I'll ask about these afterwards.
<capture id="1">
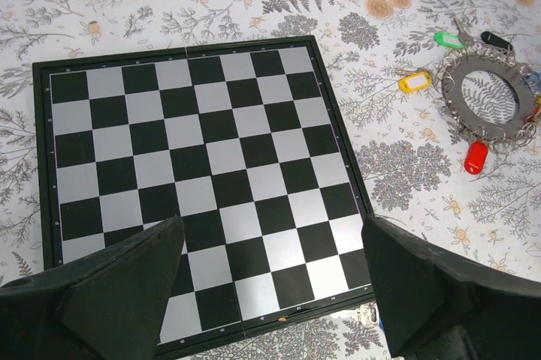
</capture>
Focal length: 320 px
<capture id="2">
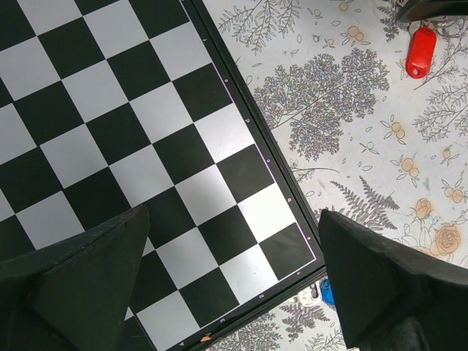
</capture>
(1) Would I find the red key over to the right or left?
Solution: right
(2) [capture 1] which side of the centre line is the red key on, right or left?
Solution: right
